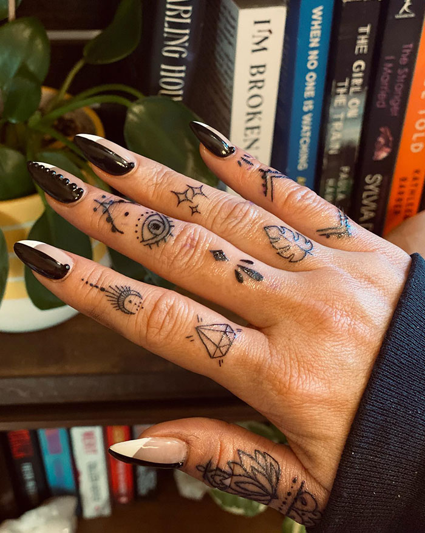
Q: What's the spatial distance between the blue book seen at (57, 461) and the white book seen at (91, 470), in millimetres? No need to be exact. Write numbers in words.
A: Fifty-eight millimetres
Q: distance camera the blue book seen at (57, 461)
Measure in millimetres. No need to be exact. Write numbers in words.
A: One thousand one hundred forty-nine millimetres
